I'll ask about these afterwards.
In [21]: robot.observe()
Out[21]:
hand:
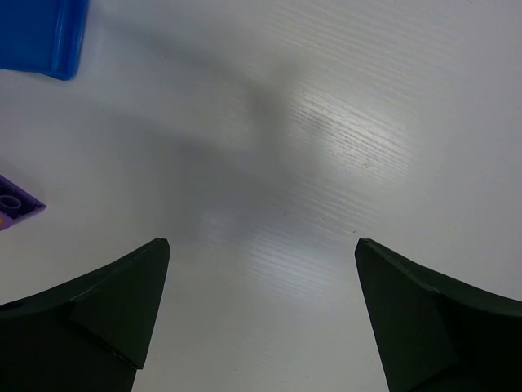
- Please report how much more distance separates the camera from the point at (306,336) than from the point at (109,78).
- Approximately 5.6cm
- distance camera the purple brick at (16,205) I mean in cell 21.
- Approximately 21.7cm
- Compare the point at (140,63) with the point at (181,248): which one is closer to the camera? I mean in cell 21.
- The point at (140,63)
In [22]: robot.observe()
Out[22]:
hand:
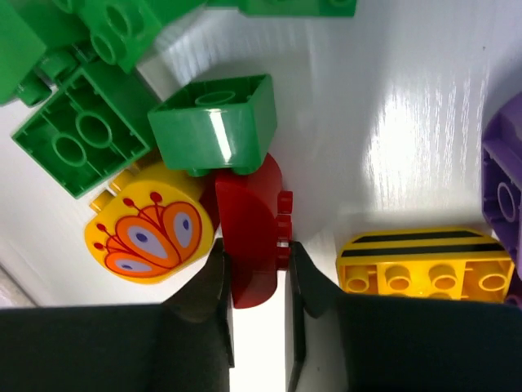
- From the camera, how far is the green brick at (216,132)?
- Approximately 9.0cm
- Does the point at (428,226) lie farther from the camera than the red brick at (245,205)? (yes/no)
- Yes
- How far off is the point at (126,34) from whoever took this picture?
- Approximately 8.3cm
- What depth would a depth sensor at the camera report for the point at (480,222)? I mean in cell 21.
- Approximately 23.0cm
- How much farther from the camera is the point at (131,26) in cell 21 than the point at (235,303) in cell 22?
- 6.7cm
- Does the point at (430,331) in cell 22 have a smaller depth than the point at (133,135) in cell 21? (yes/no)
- Yes
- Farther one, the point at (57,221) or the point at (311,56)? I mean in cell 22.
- The point at (57,221)
